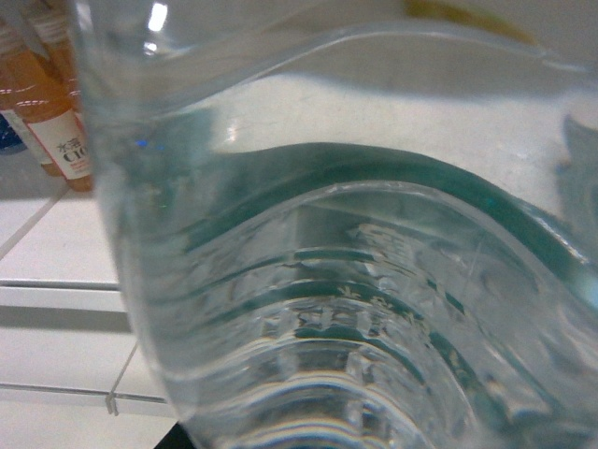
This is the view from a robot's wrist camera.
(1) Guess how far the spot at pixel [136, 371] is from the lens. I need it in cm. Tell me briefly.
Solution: 60.8 cm.
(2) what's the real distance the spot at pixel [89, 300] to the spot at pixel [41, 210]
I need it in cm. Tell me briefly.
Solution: 17.7 cm or so.
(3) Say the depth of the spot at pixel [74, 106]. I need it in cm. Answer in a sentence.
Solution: It's 42.9 cm away.
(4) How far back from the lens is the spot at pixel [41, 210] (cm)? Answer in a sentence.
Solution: It's roughly 47.0 cm from the lens.
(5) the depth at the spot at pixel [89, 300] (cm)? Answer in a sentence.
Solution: Its depth is about 37.7 cm.
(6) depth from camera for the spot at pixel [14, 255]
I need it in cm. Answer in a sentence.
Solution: The spot at pixel [14, 255] sits about 41.7 cm away.
